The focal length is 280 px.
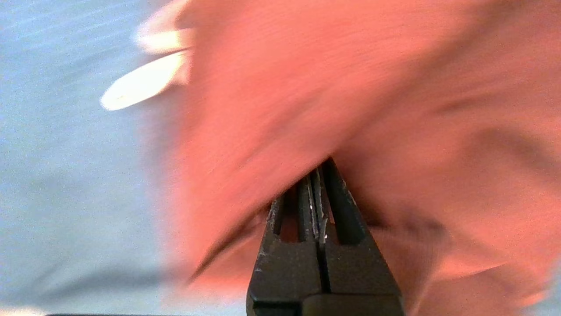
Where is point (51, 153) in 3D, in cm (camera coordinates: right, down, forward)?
(-15.6, -0.3, 19.0)

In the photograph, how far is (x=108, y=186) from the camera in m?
0.186

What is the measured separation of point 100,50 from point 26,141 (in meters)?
0.086

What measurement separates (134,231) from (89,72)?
0.106 meters

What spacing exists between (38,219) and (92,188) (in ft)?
0.177

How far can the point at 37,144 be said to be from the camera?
0.190 metres

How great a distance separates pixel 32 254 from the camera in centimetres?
20.8

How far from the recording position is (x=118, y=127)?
0.178 m

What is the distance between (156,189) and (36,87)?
0.105 metres

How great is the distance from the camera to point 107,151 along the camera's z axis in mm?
182

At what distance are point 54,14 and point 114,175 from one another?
107 mm

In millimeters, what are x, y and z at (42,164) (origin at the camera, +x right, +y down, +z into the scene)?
(-165, 4, 192)

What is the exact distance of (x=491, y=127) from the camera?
147 millimetres

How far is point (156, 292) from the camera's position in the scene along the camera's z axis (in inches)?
7.47

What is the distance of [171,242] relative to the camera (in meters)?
0.182

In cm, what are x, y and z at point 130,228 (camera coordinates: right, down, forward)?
(-10.1, 4.7, 18.8)

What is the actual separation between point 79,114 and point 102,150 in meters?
0.027

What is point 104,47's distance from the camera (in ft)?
0.564
